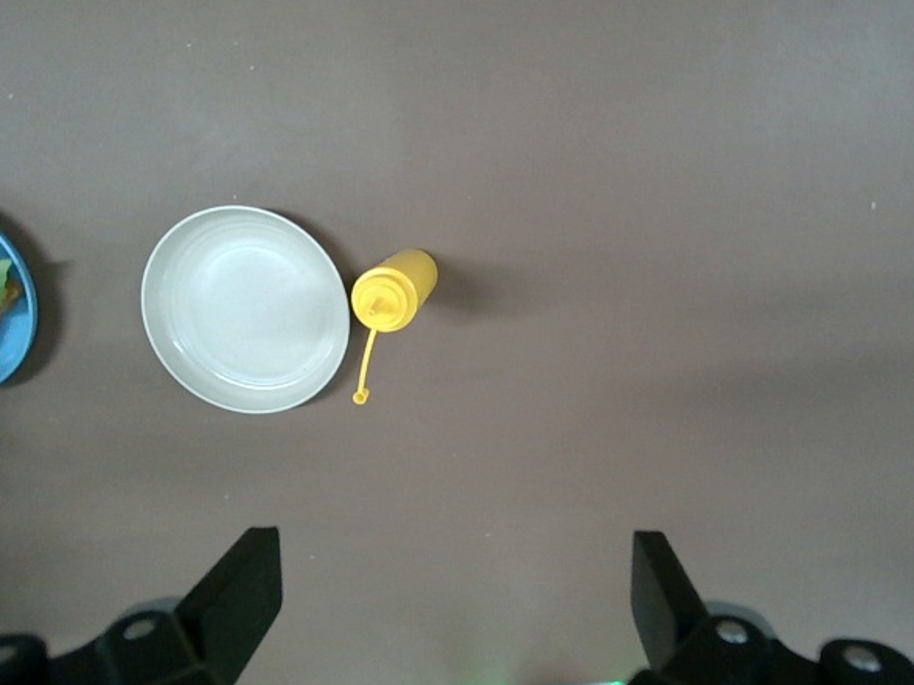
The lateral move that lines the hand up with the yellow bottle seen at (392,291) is 2.5in to the left.
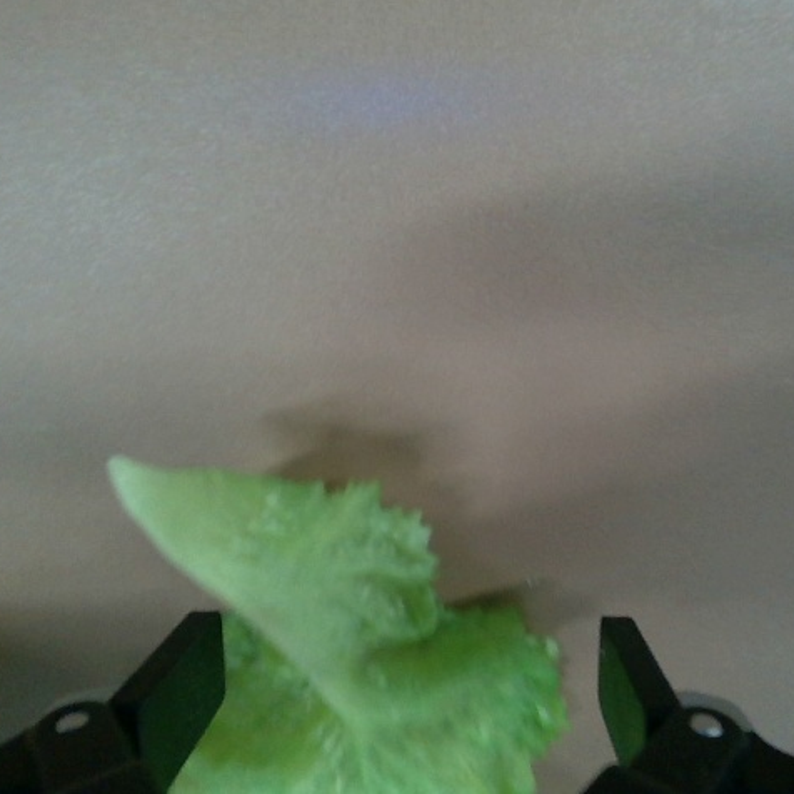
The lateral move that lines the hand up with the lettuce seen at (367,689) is 0.5in to the left.
